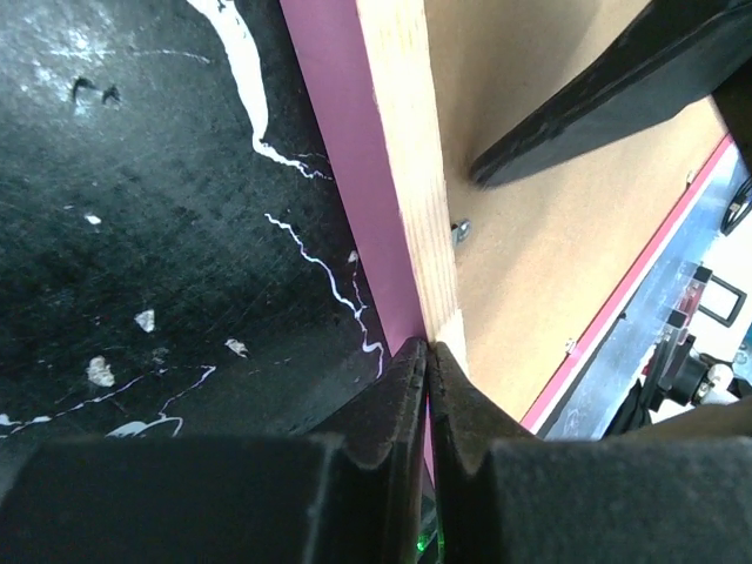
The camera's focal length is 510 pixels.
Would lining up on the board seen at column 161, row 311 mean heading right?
No

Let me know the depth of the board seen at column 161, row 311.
4 inches

